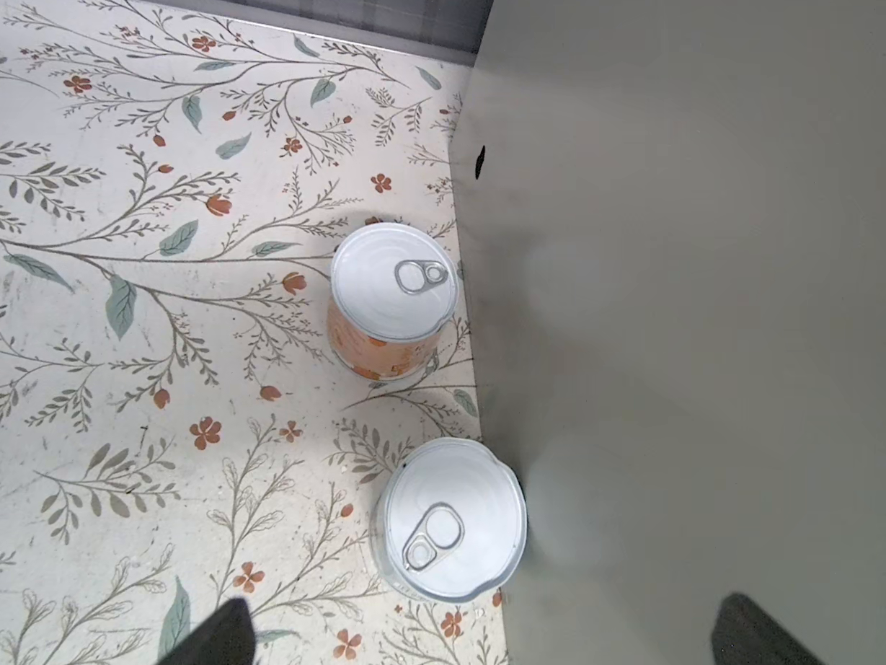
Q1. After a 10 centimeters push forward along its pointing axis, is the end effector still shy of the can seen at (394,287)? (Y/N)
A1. Y

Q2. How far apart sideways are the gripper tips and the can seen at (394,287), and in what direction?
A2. left: 5 centimeters

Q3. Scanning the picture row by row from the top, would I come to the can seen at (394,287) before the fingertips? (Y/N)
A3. Y

